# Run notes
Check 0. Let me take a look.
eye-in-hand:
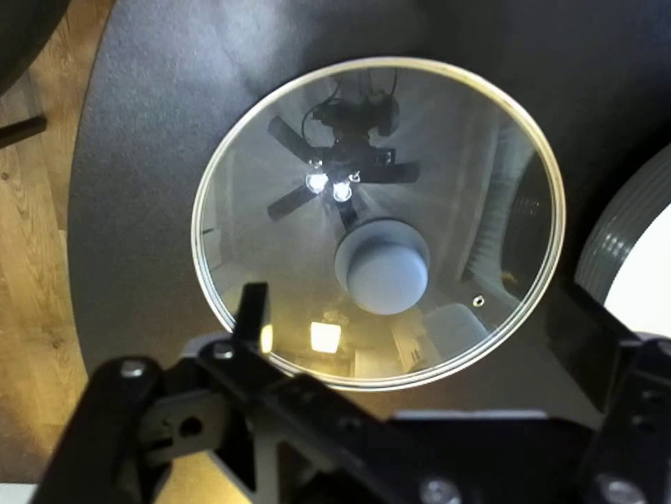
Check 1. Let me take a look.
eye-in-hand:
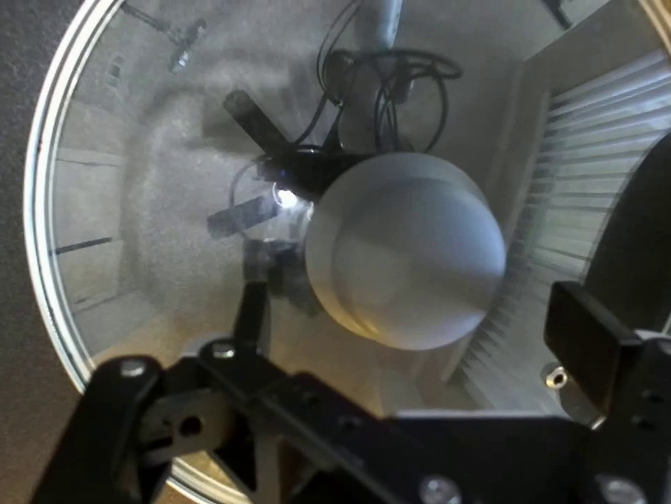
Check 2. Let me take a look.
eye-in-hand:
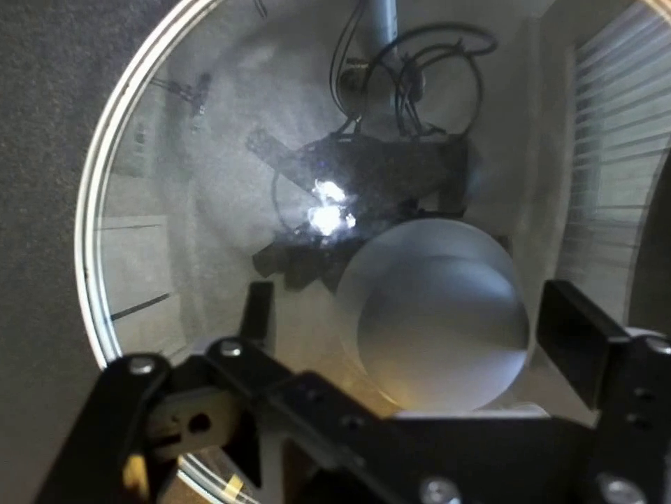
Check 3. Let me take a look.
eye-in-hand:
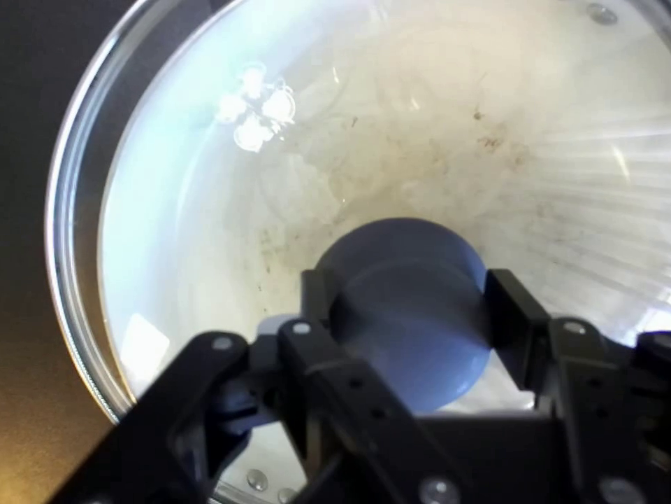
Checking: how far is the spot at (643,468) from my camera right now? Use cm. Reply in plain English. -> Maybe 7.4 cm.
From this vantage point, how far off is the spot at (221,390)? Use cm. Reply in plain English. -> Roughly 10.5 cm from the viewpoint.
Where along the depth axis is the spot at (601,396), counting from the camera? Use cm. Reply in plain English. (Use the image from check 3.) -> Estimated at 9.4 cm.
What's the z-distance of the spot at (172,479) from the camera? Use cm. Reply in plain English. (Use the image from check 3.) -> I'd estimate 8.0 cm.
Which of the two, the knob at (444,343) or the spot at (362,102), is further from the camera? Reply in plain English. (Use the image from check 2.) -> I think the spot at (362,102).
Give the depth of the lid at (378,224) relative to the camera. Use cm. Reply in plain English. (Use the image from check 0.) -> 34.5 cm or so.
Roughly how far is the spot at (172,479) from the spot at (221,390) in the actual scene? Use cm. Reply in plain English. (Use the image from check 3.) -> Approximately 2.6 cm.
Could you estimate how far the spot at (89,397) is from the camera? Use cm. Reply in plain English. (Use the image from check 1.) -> About 9.6 cm from the camera.
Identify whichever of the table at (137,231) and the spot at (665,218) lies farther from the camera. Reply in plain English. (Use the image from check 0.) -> The table at (137,231) is further away.
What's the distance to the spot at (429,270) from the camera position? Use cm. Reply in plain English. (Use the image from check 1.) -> It's about 15.4 cm away.
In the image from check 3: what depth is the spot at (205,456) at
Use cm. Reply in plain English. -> That's 10.2 cm.
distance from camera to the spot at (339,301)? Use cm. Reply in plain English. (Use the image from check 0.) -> 39.5 cm or so.
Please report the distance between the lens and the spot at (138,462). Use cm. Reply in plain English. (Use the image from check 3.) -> Approximately 8.1 cm.
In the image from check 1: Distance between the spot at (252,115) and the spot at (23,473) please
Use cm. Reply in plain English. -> They're about 17.9 cm apart.
